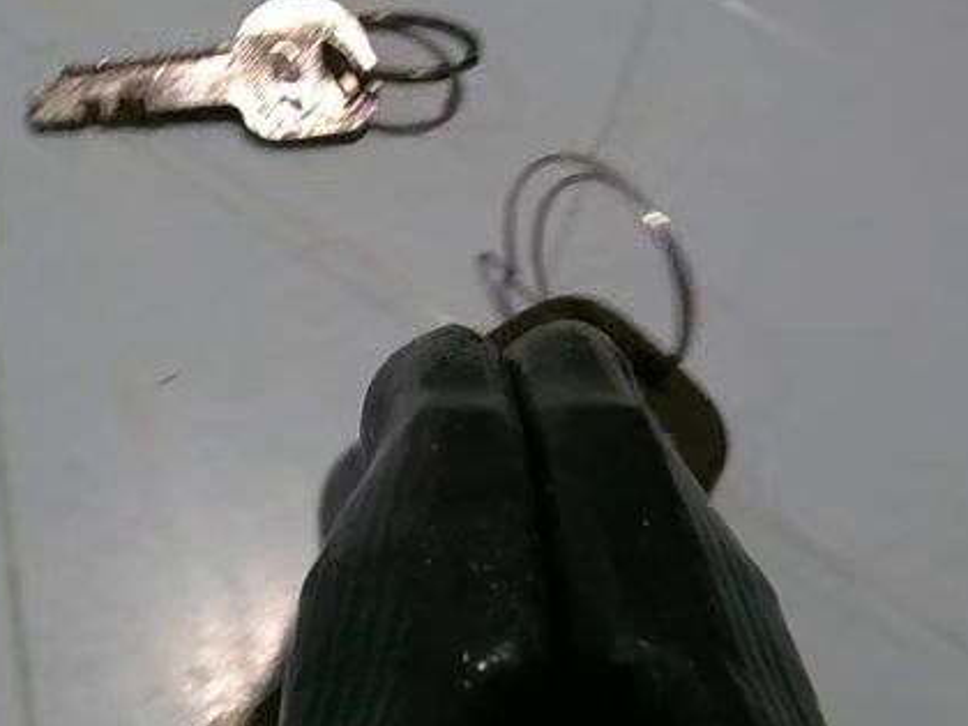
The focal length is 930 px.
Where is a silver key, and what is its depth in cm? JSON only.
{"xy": [298, 67], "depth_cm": 14.2}
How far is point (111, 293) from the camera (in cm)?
12.0
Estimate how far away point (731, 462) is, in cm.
12.7
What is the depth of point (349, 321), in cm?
12.6
